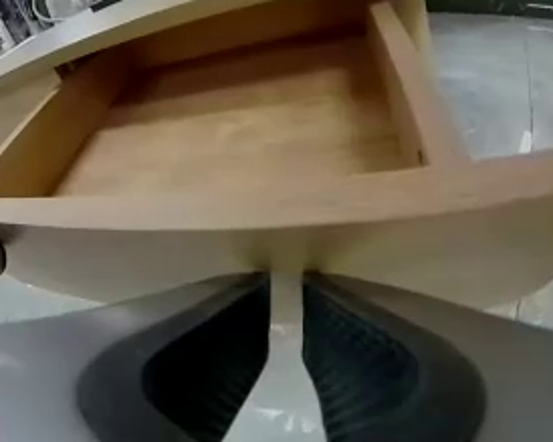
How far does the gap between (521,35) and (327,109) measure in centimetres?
117.8

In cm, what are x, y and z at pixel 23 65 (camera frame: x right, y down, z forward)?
(-27.8, -14.6, 24.5)

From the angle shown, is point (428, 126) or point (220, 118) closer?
point (428, 126)

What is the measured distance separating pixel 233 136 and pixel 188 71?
0.183 meters

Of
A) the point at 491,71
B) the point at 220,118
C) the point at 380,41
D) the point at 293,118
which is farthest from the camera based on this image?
the point at 491,71

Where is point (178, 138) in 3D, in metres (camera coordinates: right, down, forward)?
(-0.081, -0.064, 0.237)

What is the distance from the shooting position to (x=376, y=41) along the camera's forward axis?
0.189 metres

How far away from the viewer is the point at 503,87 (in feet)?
2.217

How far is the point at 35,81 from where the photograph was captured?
287mm

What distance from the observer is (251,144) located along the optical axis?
207mm

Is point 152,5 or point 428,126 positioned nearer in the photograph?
point 428,126

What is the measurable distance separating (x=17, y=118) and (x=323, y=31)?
0.434 m

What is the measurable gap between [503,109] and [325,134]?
2.391 ft

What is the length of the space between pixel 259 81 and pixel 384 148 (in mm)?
139

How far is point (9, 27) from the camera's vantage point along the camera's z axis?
3.834 meters

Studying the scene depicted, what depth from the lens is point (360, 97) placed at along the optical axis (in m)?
0.205

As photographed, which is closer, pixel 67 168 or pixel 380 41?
pixel 380 41

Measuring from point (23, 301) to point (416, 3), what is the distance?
0.961m

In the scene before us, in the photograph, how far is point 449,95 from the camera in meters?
0.726

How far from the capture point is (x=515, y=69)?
698mm

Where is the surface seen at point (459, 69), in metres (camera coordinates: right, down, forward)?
(0.575, -0.435, 0.776)

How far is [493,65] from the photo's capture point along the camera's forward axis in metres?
0.740

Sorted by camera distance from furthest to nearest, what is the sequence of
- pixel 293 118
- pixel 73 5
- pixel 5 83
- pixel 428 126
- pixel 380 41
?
pixel 73 5 → pixel 5 83 → pixel 293 118 → pixel 380 41 → pixel 428 126
